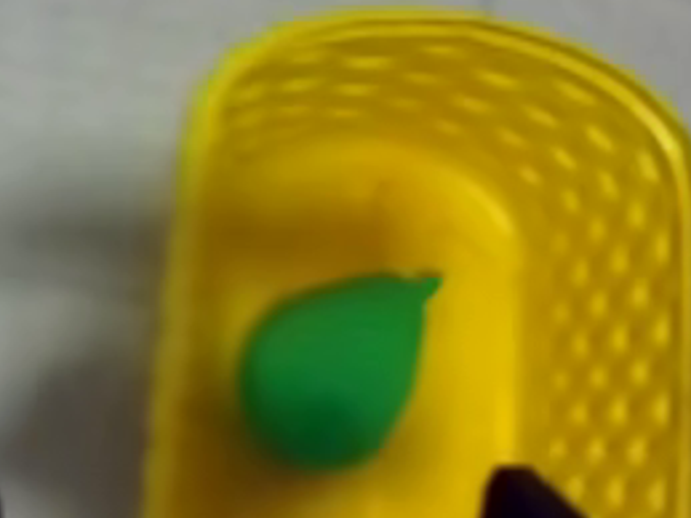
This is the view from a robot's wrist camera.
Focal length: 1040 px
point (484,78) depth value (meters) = 0.38
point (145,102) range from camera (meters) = 0.43
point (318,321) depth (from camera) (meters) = 0.38
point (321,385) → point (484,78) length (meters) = 0.13
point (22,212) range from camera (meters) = 0.40
